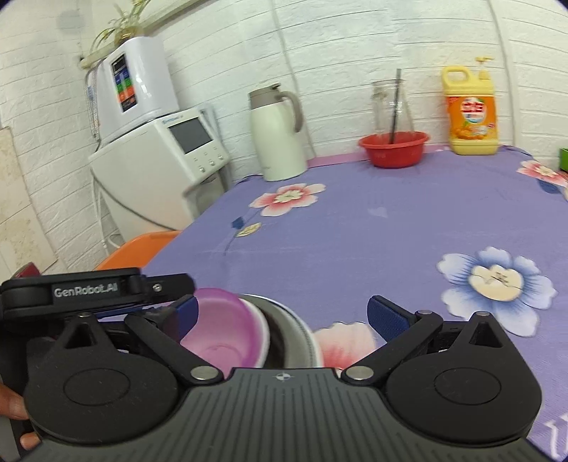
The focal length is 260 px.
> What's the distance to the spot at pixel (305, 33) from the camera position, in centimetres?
~59.6 centimetres
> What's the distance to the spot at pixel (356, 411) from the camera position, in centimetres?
~4.3 centimetres
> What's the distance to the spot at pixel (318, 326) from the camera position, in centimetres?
~23.7 centimetres
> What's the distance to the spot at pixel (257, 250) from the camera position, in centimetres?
~39.4 centimetres
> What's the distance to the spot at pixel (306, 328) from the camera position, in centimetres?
~19.0 centimetres
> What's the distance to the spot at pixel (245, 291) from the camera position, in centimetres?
~31.2 centimetres
